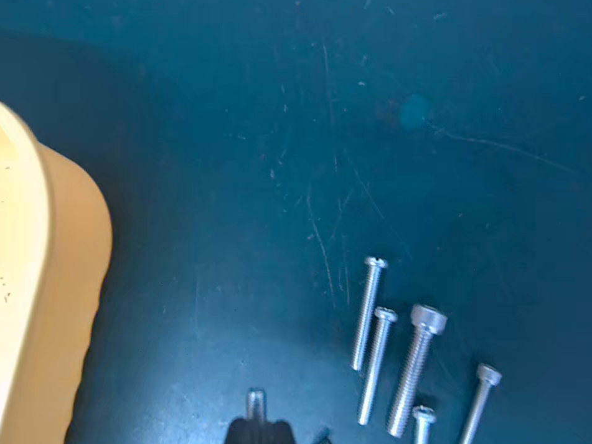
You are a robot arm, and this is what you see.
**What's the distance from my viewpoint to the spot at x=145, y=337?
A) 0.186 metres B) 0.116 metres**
A

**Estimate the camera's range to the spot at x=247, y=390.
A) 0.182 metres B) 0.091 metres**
A

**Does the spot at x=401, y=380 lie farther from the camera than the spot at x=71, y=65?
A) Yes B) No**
B

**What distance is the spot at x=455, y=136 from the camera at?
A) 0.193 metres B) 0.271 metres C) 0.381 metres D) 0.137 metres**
A

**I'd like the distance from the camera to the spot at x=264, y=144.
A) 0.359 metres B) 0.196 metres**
B

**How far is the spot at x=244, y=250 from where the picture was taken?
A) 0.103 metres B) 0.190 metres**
B

